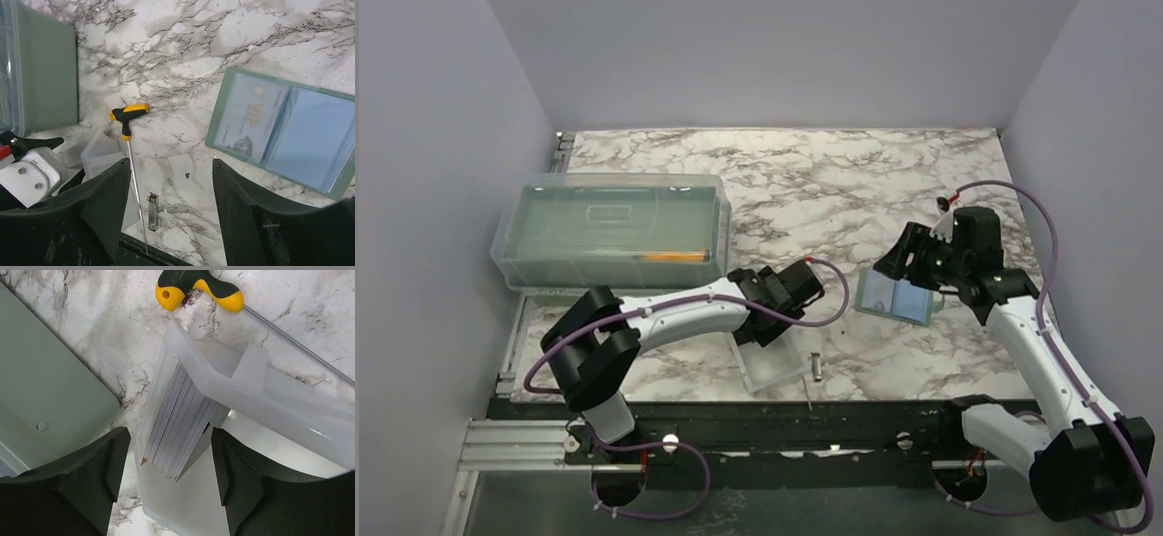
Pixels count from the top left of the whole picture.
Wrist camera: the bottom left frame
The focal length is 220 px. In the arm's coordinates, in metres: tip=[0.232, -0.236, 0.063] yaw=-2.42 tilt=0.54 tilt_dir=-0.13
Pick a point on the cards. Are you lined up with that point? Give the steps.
Cards: at (179, 422)
Going straight down, the gripper lands at: (169, 433)
Error right in the image: about 0.010 m
Error up in the image: about 0.015 m
Image right, in the arm's axes = (cos(yaw), sin(yaw)) = (cos(-2.42), sin(-2.42)) = (-0.751, -0.661)
Image up, in the arm's axes = (-sin(yaw), cos(yaw)) = (0.661, -0.751)
Move = error right * image right + error up * image up = 0.010 * (-0.751, -0.661) + 0.015 * (0.661, -0.751) = (0.002, -0.018) m
New position = tip + move = (0.232, -0.236) + (0.002, -0.018) = (0.234, -0.254) m
Distance to move = sqrt(0.002^2 + (-0.018)^2) = 0.018 m
Lined up (within 0.02 m)? 0.018 < 0.02, so yes
